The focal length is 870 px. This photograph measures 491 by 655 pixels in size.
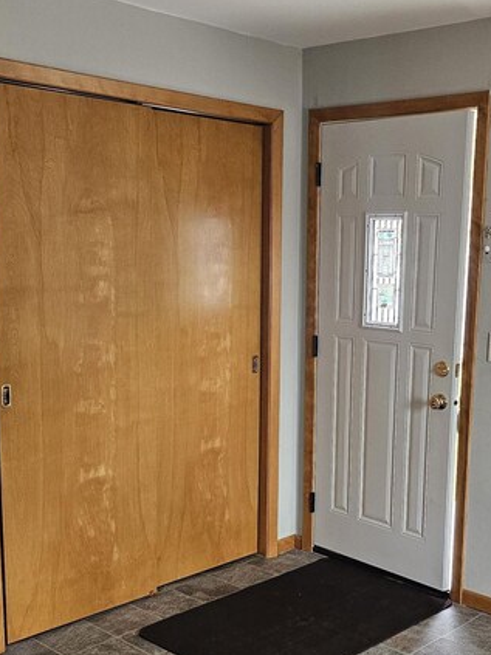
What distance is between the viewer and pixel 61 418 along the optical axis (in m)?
3.44

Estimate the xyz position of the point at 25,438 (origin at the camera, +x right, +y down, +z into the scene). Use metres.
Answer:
(-0.83, 0.43, 3.34)

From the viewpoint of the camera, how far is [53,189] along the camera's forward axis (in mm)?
3364

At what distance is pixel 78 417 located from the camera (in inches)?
137

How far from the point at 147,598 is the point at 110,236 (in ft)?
5.20

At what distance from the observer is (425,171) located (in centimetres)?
377

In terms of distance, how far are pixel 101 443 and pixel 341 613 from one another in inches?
49.6

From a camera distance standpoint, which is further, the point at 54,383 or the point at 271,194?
the point at 271,194

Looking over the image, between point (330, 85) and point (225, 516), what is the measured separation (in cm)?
209

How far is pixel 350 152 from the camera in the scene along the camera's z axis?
13.4 ft

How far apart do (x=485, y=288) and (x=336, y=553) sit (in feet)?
5.15

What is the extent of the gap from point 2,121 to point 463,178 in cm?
180

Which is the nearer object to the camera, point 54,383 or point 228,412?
point 54,383

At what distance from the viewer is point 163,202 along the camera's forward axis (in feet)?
12.3

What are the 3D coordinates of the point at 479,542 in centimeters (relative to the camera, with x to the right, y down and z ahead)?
(102, 94, 365)

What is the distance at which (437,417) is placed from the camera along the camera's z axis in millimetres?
3767

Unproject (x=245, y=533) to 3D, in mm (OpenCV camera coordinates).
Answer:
(0, 1031, 4268)

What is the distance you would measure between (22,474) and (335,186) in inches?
76.5

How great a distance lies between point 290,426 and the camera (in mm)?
4395

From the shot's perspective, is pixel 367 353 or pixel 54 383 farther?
pixel 367 353

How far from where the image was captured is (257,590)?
3891 mm
